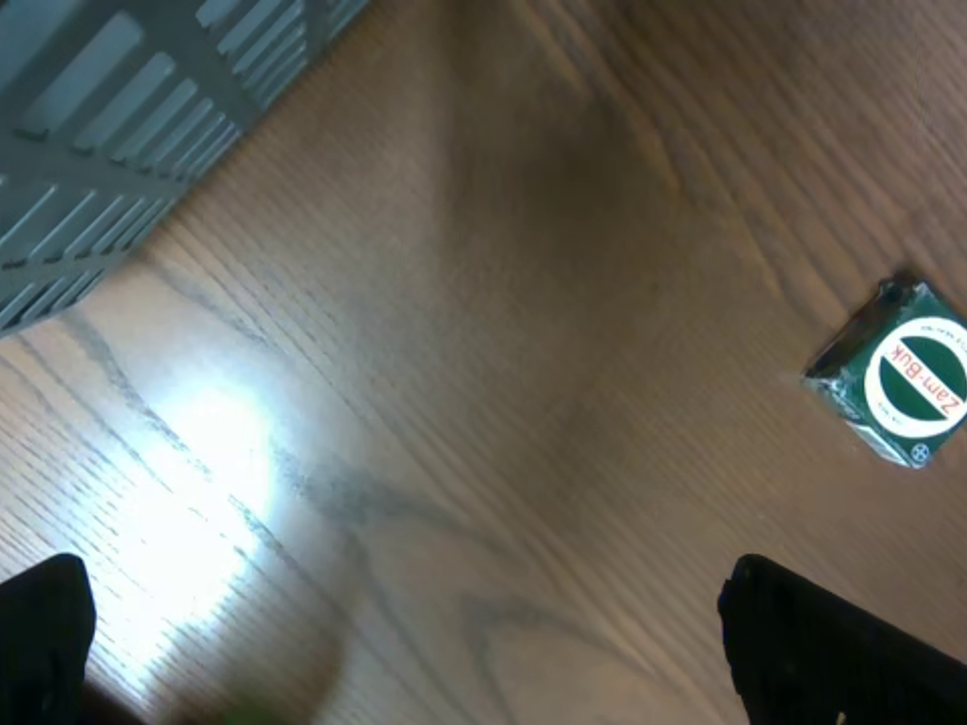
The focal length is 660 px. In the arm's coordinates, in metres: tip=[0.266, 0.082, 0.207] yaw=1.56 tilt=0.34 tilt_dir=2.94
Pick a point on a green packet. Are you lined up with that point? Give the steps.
Green packet: at (905, 373)
Spot straight below the gripper: (369, 381)
Offset right in the image: about 0.249 m
Offset up in the image: about 0.008 m
Image right, in the arm's axes = (cos(yaw), sin(yaw)) = (cos(1.56), sin(1.56)) = (0.011, 1.000)
Image up, in the arm's axes = (-sin(yaw), cos(yaw)) = (-1.000, 0.011)
Move = offset right * image right + offset up * image up = 0.249 * (0.011, 1.000) + 0.008 * (-1.000, 0.011) = (-0.005, 0.249) m
New position = tip + move = (0.266, 0.082) + (-0.005, 0.249) = (0.261, 0.331) m
Length of the move = sqrt((-0.005)^2 + 0.249^2) = 0.249 m
Lined up (within 0.02 m)? 0.249 >= 0.02, so no
